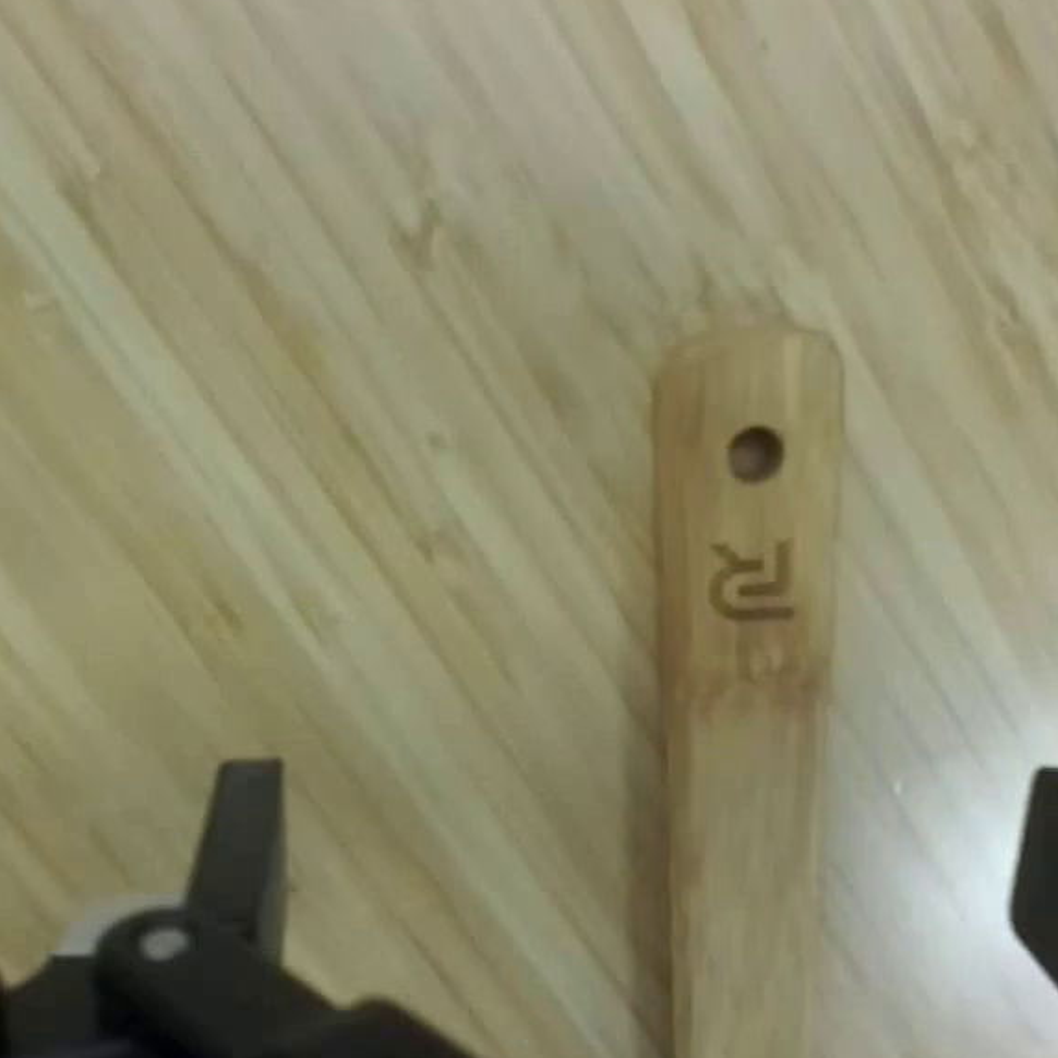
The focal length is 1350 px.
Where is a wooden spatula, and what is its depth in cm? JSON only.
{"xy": [750, 384], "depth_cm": 19.0}
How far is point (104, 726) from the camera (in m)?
0.210
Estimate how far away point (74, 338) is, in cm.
19.1
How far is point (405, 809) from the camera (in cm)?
21.6
